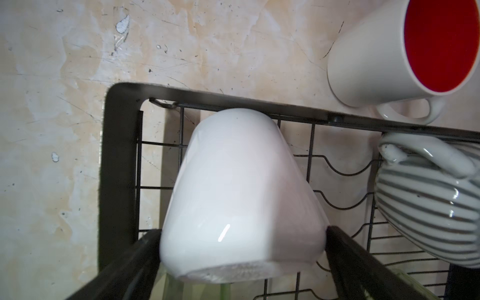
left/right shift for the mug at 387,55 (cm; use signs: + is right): +11.0
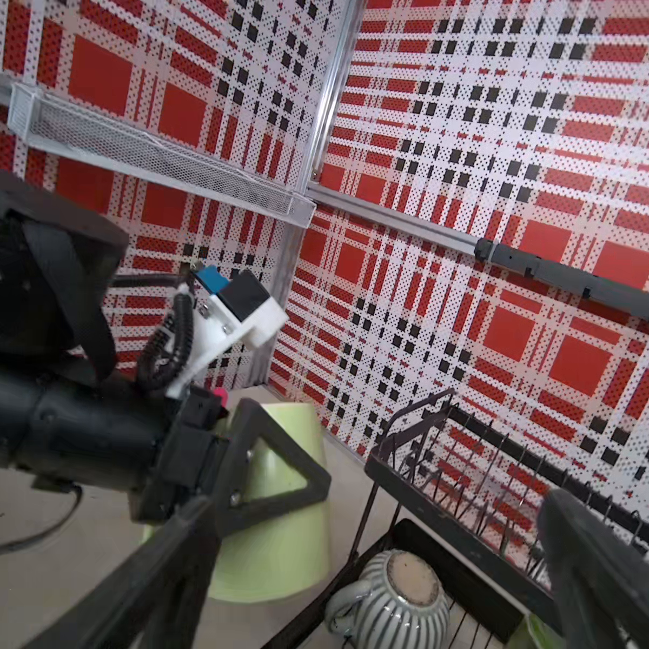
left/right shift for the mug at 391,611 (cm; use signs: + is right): +1.4
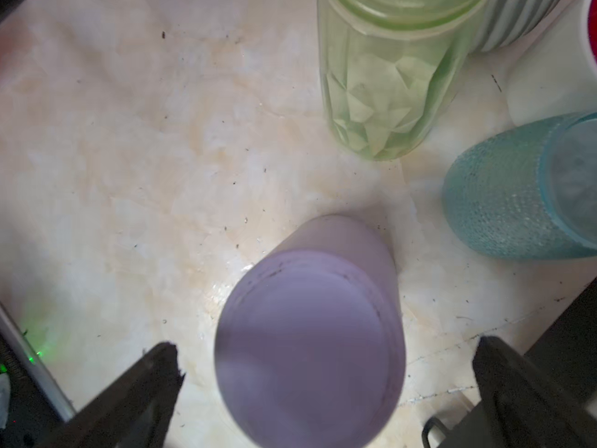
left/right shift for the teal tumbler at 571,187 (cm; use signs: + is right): +9.9
